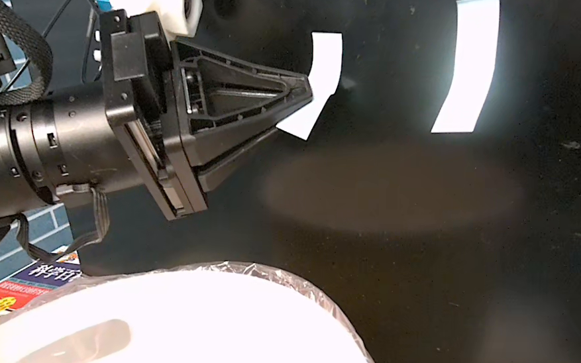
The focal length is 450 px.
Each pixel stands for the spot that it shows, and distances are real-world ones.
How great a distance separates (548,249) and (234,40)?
22.8cm

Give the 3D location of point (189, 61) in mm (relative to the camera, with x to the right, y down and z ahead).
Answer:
(-53, -57, 241)

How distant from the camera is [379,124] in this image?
278 mm

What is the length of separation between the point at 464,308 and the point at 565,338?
2.23 inches

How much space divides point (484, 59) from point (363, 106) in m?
0.070

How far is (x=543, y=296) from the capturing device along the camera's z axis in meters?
0.257

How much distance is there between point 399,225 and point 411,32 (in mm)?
108

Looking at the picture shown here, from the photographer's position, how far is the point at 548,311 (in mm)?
258

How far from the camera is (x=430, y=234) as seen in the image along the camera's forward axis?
0.927 feet

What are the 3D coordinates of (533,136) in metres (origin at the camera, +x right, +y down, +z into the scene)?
(0.125, -0.020, 0.238)

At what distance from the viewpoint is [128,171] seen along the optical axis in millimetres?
235

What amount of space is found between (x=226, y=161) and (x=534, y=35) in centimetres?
16.5

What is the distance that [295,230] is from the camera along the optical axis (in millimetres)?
336

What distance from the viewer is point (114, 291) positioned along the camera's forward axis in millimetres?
319

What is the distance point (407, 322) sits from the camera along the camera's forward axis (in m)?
0.310

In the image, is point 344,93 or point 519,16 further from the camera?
point 344,93

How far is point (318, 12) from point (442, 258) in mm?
160

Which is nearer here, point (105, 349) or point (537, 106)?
point (537, 106)

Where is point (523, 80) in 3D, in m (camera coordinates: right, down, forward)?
(0.116, -0.045, 0.234)

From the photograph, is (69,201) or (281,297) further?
(281,297)

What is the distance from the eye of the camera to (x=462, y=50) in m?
0.244
